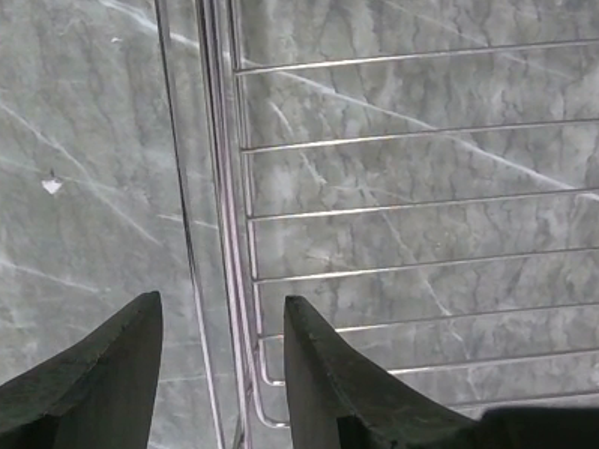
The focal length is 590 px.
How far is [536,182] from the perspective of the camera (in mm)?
284

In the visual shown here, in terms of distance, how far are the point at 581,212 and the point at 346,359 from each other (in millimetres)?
233

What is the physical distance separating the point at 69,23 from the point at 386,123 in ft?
0.45

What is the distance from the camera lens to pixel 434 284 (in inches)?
11.90

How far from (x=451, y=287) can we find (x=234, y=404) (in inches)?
5.15

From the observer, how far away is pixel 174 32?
23.2 centimetres

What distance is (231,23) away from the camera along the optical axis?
0.23m

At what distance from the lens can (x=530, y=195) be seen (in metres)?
0.29

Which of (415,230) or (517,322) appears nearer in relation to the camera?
(415,230)

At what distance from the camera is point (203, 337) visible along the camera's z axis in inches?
11.73

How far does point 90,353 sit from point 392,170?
19.5 cm

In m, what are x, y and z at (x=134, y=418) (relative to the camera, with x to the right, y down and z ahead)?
(-0.032, 0.037, 0.109)

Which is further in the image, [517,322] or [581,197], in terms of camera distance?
[517,322]

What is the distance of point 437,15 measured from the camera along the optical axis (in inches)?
9.59

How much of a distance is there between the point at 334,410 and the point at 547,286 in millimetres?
264

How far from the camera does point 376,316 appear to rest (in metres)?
0.31

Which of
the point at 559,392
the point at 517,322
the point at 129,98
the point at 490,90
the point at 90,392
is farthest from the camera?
the point at 559,392

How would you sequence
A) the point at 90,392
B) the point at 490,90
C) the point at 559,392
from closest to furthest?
the point at 90,392 < the point at 490,90 < the point at 559,392

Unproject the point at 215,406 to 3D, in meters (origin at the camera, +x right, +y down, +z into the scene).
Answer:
(-0.046, 0.100, 0.319)

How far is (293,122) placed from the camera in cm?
25.5

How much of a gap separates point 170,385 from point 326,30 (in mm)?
194

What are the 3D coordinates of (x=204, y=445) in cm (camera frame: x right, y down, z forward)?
(-5.4, 12.6, 33.2)
